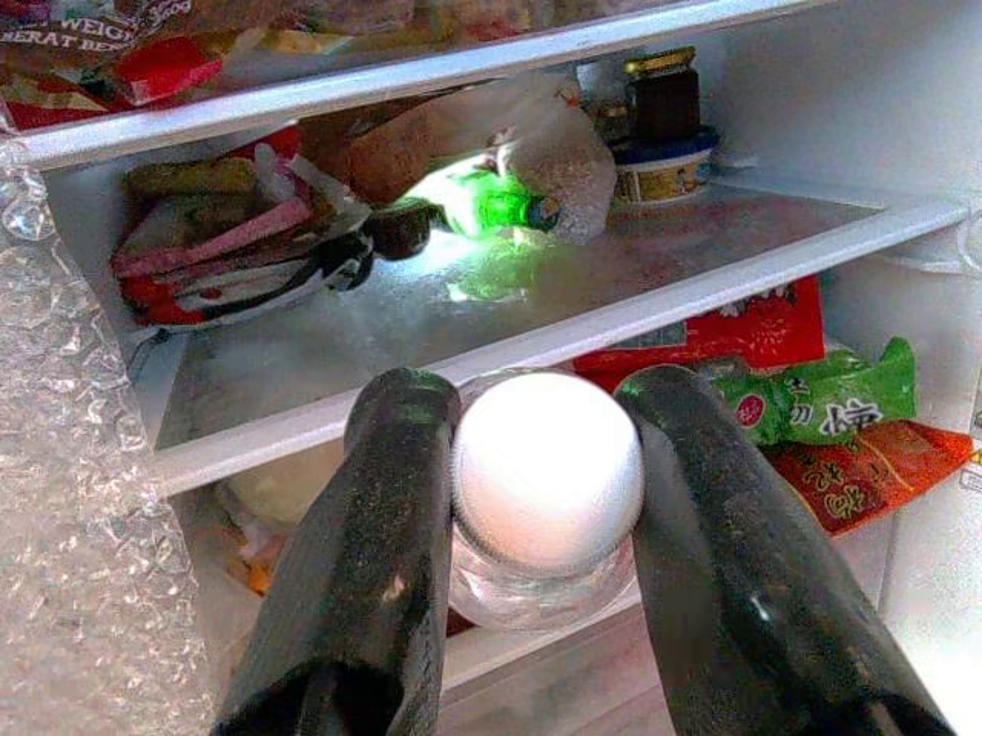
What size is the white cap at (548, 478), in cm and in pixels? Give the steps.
True span ≈ 2.8 cm
Endpoints: (548, 373), (548, 574)
Span in the image = 574 − 373 = 201 px
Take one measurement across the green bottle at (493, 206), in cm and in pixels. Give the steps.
True span ≈ 5.3 cm
Endpoints: (490, 172), (496, 230)
Span in the image = √((496 − 490)² + (230 − 172)²) = 58 px
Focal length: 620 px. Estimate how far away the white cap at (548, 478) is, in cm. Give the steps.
Distance from the camera = focal length × true span ÷ span in the image = 620 × 2.8 ÷ 201 = 8.6 cm
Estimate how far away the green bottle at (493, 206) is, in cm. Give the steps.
Distance from the camera = focal length × true span ÷ span in the image = 620 × 5.3 ÷ 58 = 56.7 cm
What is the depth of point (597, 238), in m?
0.516
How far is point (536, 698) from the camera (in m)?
0.458
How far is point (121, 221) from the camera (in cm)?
52.5
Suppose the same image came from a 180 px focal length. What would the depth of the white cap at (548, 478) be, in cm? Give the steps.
Distance from the camera = focal length × true span ÷ span in the image = 180 × 2.8 ÷ 201 = 2.5 cm
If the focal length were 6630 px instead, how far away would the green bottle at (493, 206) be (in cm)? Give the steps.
Distance from the camera = focal length × true span ÷ span in the image = 6630 × 5.3 ÷ 58 = 605.8 cm
